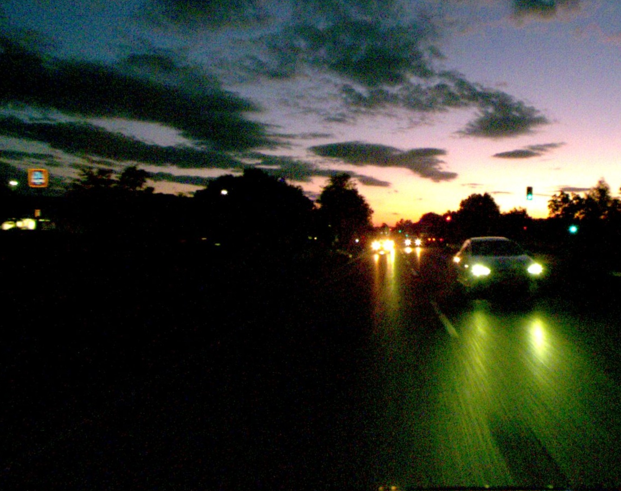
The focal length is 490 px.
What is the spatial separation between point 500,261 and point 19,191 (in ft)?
293

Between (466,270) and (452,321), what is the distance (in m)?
4.61

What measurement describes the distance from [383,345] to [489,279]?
21.6 feet

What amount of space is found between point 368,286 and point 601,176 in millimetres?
46034

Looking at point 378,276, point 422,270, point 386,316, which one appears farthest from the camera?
point 422,270

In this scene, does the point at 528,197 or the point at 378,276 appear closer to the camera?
the point at 378,276

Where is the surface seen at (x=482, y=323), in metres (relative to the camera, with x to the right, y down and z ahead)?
(3.24, 1.44, 8.67)

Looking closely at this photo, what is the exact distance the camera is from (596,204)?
156 feet

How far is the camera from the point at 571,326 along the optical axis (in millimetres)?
7906

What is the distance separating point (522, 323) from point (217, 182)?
77927mm

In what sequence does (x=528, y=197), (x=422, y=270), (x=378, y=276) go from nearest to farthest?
(x=378, y=276), (x=422, y=270), (x=528, y=197)

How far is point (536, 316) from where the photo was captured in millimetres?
8993

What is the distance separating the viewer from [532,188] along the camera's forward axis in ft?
151

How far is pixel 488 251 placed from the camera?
15.0 meters

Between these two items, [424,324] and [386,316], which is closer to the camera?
[424,324]

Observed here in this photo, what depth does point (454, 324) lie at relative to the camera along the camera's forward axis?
8.78 meters

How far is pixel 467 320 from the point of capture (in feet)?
29.9

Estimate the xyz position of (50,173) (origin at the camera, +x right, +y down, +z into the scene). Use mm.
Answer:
(-33669, -9675, 74819)

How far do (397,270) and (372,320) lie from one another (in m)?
13.3

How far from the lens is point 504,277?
1276 cm

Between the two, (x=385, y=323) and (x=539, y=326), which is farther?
(x=385, y=323)

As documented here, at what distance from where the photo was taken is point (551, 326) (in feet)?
26.1

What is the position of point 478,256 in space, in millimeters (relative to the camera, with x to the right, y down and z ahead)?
(5046, 324, 13888)
